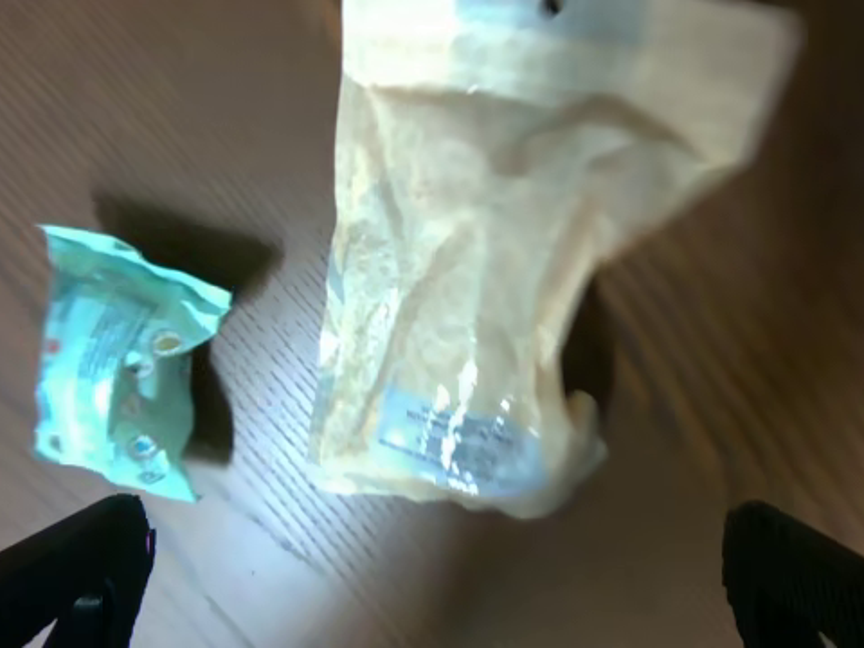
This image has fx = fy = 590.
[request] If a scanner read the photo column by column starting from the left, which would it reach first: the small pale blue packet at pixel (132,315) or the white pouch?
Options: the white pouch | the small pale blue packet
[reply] the small pale blue packet
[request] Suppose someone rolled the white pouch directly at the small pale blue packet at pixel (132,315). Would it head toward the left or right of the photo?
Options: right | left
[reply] left
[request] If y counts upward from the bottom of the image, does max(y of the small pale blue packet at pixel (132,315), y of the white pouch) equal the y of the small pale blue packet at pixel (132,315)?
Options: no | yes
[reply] no
